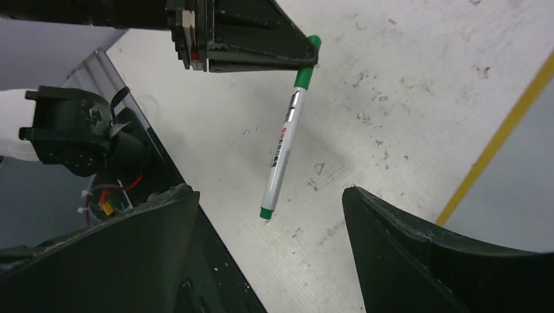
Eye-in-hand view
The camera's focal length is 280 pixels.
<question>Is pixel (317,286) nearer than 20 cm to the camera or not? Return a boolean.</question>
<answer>false</answer>
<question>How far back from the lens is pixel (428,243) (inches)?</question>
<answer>2.8 in</answer>
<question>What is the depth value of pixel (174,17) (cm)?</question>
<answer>16.2 cm</answer>
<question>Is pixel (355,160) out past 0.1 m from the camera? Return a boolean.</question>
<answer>true</answer>
